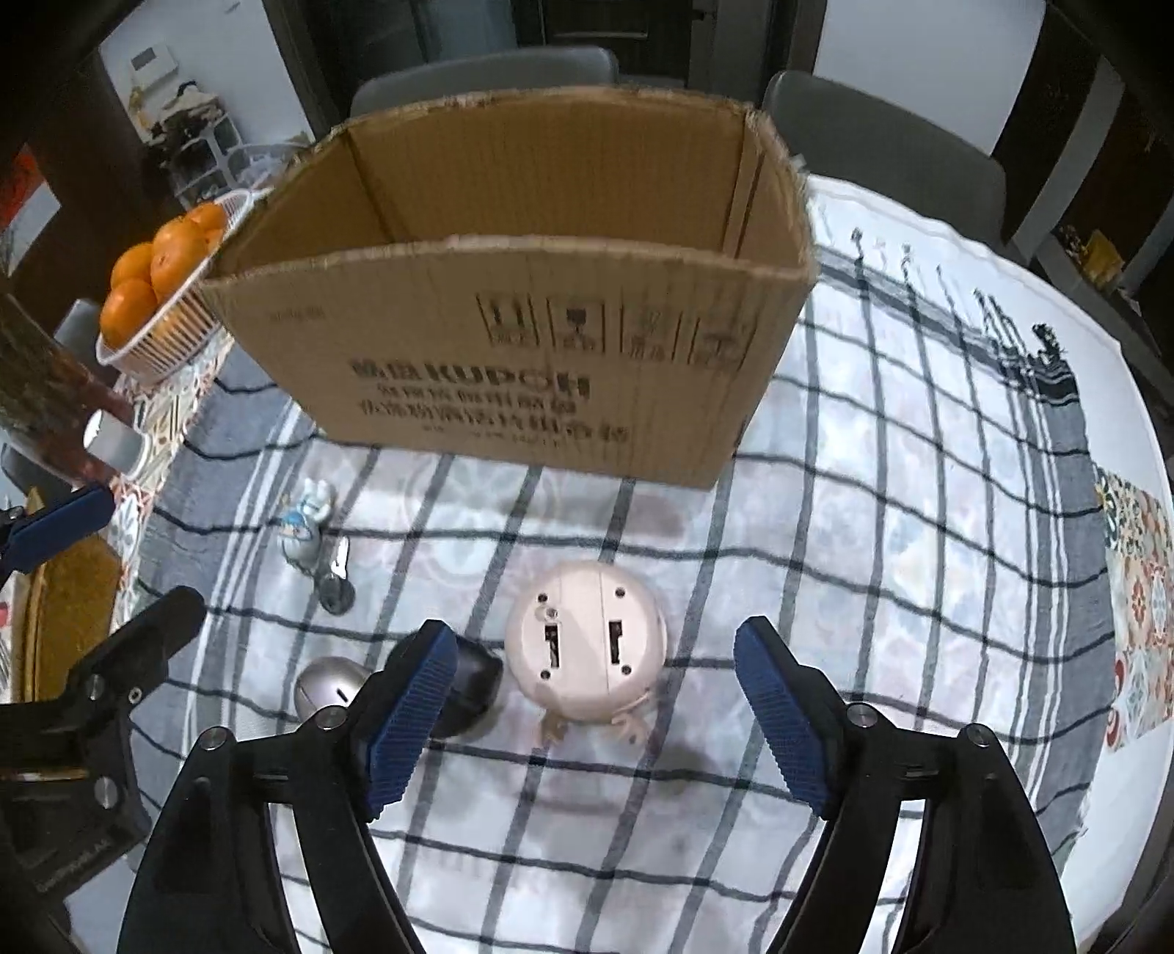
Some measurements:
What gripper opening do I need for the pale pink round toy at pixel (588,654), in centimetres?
Around 6.9 centimetres, I'd say.
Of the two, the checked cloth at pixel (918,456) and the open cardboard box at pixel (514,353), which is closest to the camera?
The open cardboard box.
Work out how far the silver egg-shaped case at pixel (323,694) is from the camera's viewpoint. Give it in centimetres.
It's 17.9 centimetres away.
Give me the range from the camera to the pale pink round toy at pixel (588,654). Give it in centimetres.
About 17.9 centimetres from the camera.
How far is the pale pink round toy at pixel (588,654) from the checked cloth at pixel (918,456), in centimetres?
It comes to 24.2 centimetres.
